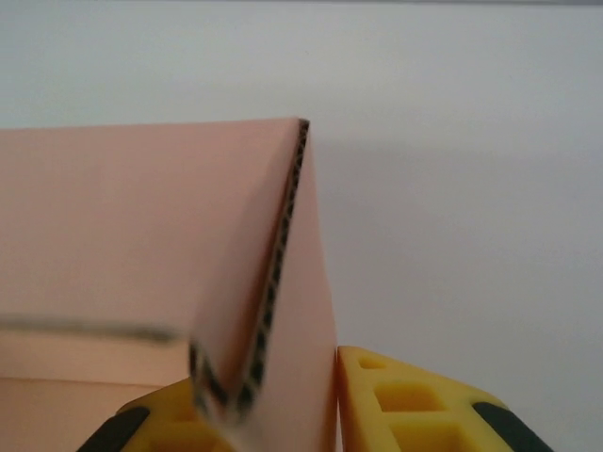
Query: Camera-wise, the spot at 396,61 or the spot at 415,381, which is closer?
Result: spot at 415,381
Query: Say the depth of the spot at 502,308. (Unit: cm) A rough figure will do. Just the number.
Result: 21
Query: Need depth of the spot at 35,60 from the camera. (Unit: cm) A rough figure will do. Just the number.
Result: 40
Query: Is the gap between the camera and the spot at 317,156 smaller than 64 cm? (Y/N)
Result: Y
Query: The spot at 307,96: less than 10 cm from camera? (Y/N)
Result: N
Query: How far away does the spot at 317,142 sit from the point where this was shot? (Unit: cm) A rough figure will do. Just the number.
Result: 28
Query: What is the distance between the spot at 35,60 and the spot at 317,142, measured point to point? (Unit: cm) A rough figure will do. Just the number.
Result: 35
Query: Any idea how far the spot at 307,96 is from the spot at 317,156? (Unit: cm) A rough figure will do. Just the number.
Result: 7
